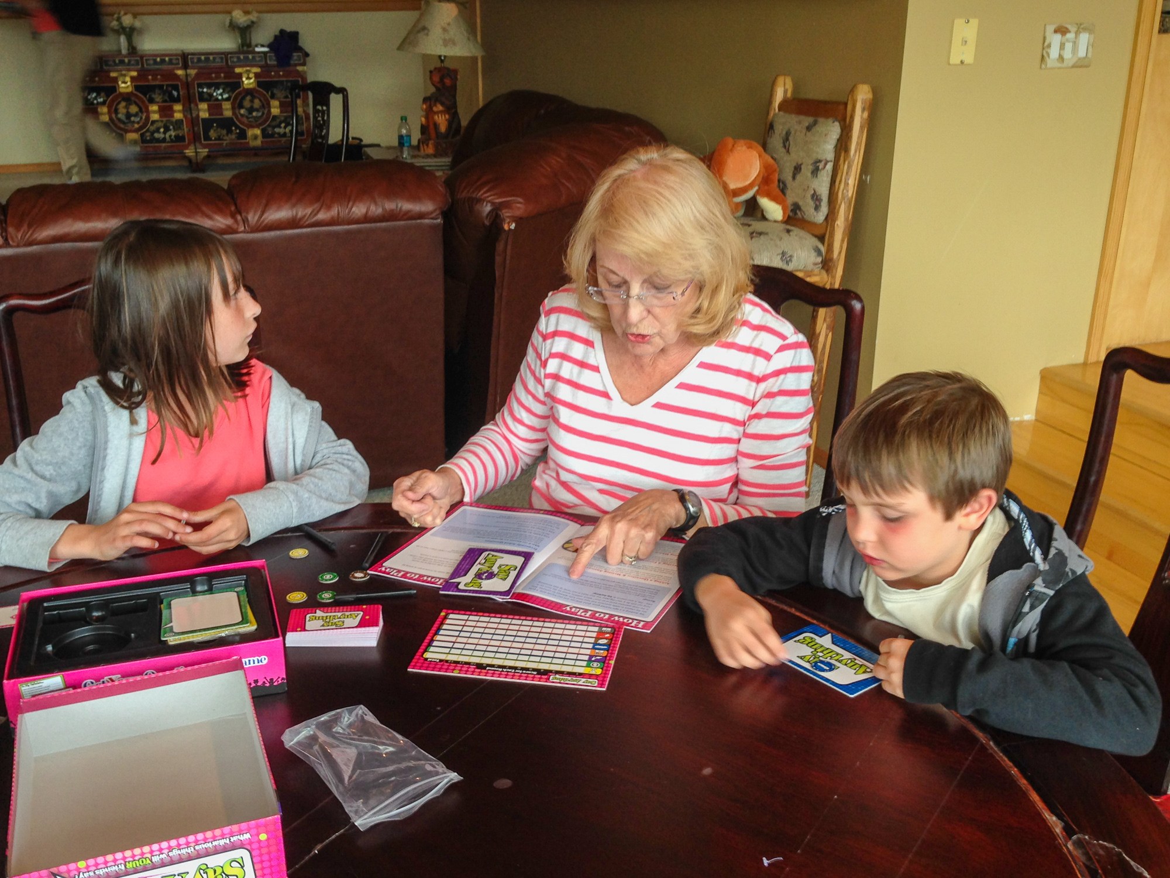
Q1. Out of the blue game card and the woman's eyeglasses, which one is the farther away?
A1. the woman's eyeglasses

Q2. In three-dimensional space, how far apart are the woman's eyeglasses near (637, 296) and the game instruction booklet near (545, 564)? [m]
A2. ~0.43 m

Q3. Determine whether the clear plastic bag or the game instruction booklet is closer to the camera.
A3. the clear plastic bag

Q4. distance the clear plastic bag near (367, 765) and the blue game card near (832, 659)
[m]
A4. ~0.56 m

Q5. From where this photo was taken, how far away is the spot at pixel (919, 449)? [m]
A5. ~1.85 m

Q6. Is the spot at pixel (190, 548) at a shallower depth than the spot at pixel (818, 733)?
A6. no

